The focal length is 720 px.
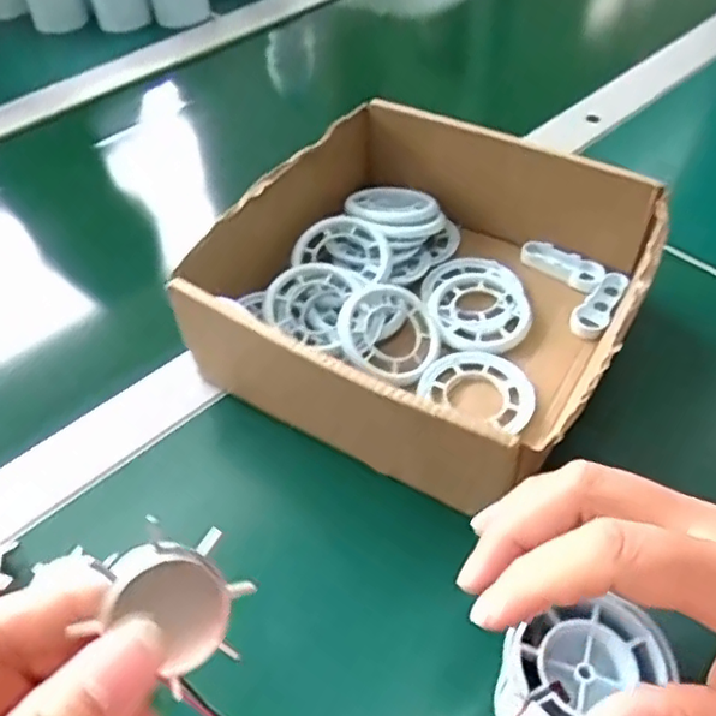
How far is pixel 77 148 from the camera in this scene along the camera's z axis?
3.290ft

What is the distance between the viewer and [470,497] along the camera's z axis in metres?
0.33

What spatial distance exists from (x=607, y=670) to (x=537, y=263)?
249 millimetres

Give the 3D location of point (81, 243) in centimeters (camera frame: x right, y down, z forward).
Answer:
(-41.8, -17.3, 108.4)

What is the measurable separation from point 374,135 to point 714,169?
0.58 m

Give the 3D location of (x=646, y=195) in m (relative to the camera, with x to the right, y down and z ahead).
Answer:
(0.154, -0.087, 0.383)

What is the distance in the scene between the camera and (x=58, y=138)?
38.79 inches

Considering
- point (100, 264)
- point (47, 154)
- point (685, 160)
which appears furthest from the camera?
point (100, 264)

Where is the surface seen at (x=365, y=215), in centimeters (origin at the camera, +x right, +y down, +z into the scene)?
(0.5, -8.4, 42.3)

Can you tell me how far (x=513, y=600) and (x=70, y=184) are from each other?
3.261ft

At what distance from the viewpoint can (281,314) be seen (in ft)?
1.27

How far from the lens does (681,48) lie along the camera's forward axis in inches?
26.77

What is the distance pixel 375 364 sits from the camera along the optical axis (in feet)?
1.24

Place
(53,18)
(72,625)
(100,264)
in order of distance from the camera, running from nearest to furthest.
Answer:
(72,625)
(53,18)
(100,264)

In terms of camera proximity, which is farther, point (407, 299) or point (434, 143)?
point (434, 143)

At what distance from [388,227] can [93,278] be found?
822mm

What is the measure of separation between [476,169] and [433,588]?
243 millimetres

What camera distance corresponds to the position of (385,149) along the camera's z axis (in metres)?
0.46

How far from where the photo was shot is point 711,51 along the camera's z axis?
69.1 cm

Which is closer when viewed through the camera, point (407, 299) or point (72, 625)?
point (72, 625)

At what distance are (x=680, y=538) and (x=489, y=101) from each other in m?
0.98

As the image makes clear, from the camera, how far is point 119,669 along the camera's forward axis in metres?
0.17
